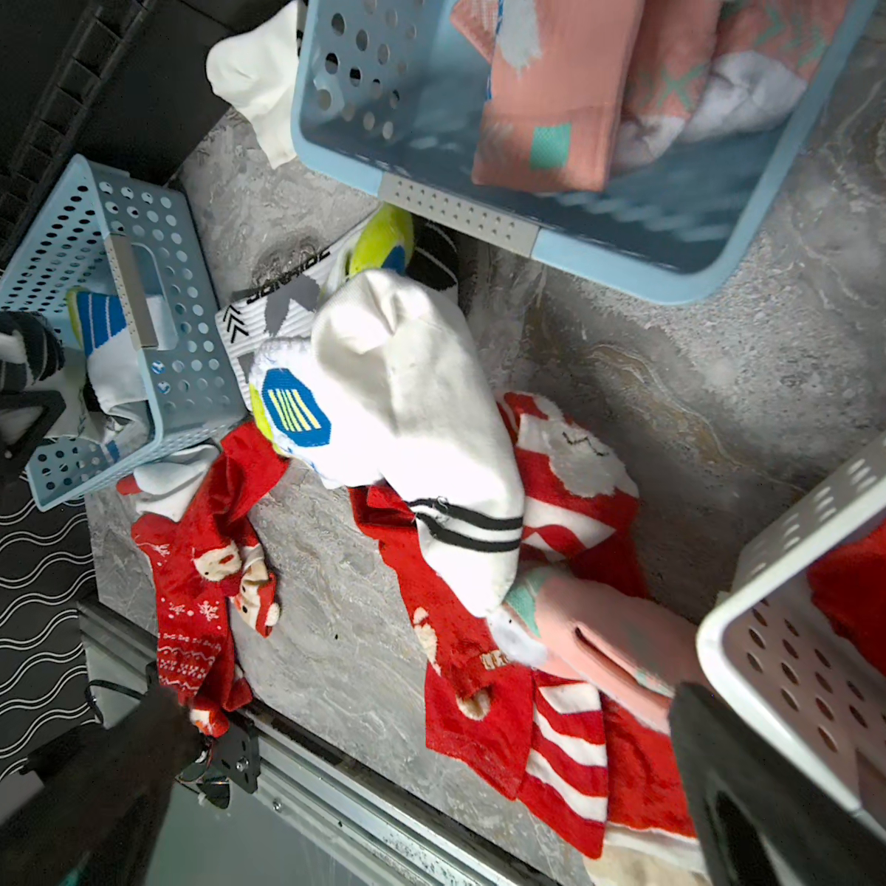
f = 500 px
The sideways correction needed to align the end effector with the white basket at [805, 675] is 141 mm to the right.
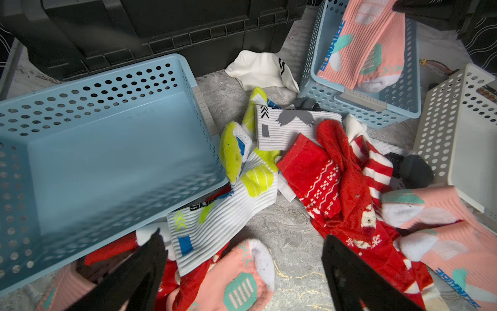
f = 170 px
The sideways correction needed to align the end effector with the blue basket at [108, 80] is 203 mm to the left.
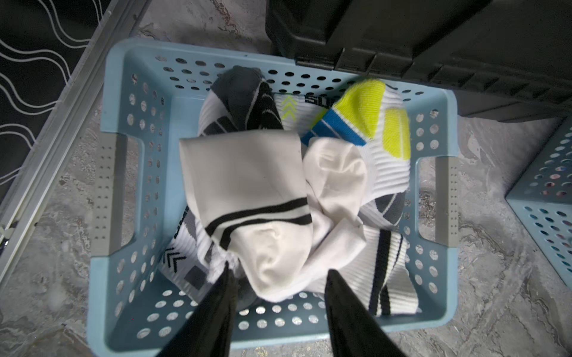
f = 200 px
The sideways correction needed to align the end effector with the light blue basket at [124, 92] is 114 mm to the left.
